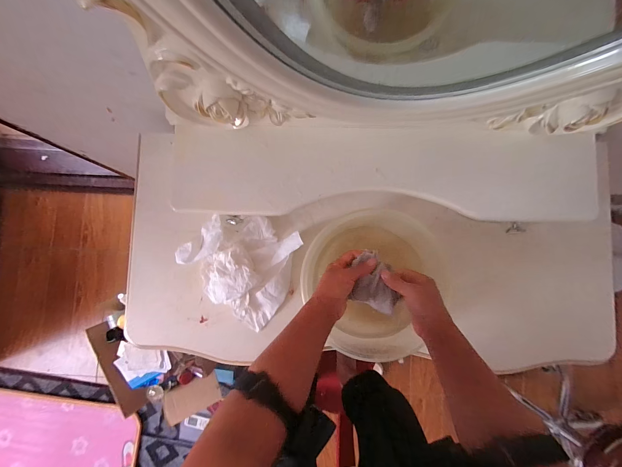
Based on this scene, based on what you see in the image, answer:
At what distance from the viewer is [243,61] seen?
0.28 m

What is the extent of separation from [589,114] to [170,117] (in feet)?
1.99

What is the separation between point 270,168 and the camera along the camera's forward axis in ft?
1.68

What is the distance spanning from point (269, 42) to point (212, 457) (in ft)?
1.28

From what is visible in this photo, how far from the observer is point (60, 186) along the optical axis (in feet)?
4.18

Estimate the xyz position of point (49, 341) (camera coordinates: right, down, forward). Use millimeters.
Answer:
(-1255, 518, 1260)

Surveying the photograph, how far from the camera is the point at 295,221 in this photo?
21.16 inches

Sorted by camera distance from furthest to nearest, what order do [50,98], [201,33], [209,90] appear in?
[50,98]
[209,90]
[201,33]

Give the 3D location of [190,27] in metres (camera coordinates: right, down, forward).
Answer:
(-0.107, -0.183, 0.234)

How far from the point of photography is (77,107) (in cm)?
75.3

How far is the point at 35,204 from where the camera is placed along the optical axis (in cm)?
131.1

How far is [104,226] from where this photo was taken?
1.33m

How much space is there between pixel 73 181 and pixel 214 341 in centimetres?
133.1

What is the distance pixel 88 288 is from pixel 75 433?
2.156 ft

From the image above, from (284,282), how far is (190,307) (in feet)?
0.66

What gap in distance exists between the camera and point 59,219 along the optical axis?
4.283 ft

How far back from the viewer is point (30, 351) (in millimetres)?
1242

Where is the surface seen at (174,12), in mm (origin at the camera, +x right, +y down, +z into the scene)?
(-113, -184, 218)

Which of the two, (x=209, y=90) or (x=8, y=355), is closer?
(x=209, y=90)

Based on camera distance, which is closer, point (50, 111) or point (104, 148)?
point (50, 111)

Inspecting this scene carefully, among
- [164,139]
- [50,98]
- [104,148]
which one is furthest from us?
[104,148]

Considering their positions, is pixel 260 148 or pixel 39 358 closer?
pixel 260 148

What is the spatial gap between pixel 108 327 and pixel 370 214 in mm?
840
